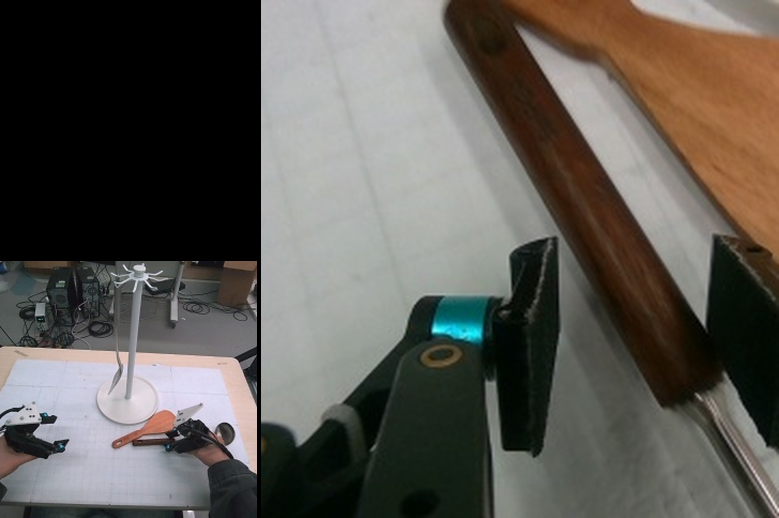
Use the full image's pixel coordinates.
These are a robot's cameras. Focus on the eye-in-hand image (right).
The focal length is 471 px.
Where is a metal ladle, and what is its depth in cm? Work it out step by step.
Position in the image: (594, 216)
Opposite edges: (590, 275), (648, 242)
Apparent size = √((648 − 590)² + (275 − 242)²) = 67 px
Actual size ≈ 1.5 cm
Distance from the camera = focal length × actual size ÷ apparent size = 471 × 1.5 ÷ 67 = 10.5 cm
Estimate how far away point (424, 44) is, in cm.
14.7
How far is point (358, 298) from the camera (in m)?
0.123
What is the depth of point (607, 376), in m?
0.113
